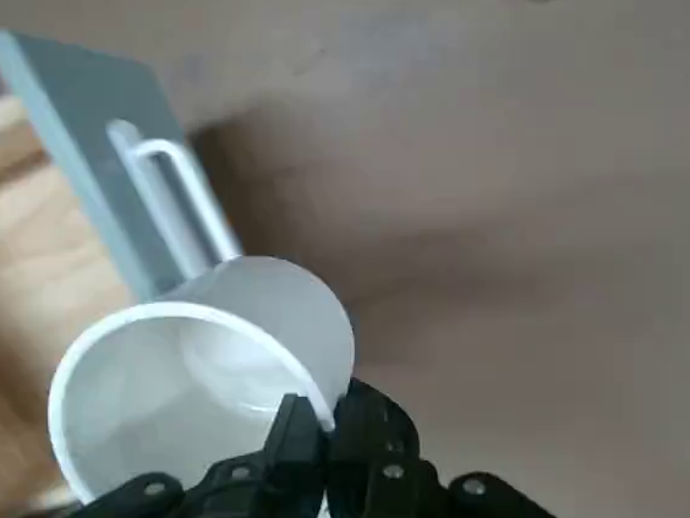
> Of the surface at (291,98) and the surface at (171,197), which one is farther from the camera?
The surface at (291,98)
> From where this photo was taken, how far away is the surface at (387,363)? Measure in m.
Around 0.617 metres
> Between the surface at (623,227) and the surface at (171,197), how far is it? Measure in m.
Around 0.481 metres
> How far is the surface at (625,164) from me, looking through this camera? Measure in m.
Around 0.510 metres
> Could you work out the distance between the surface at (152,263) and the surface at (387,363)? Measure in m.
Around 0.389 metres
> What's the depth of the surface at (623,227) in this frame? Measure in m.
Around 0.528 metres
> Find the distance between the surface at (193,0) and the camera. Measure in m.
Around 0.528 metres
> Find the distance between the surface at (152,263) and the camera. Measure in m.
Around 0.296 metres
